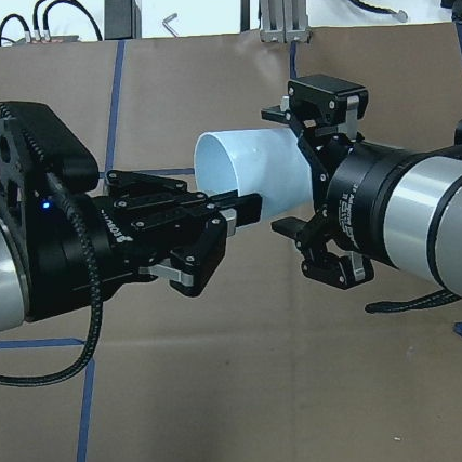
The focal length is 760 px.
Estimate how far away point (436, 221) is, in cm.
41.9
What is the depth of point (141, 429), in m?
0.85
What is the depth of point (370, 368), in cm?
86.2
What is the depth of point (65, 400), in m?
0.87
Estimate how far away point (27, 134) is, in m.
0.41
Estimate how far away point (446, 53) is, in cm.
104.4
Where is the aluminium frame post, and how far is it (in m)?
(281, 3), 1.006 m
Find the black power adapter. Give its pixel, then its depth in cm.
(121, 15), 120.5 cm
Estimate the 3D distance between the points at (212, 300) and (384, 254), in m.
0.46
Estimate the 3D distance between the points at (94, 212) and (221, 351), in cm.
42.3
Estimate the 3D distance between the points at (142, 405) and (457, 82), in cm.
60.4
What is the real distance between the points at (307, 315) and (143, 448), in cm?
24.3
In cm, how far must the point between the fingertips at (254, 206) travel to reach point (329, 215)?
8.1
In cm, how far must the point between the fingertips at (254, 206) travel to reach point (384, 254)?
13.4
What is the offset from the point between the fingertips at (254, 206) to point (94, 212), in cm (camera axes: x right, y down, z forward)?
-9.5, 2.1, -9.5
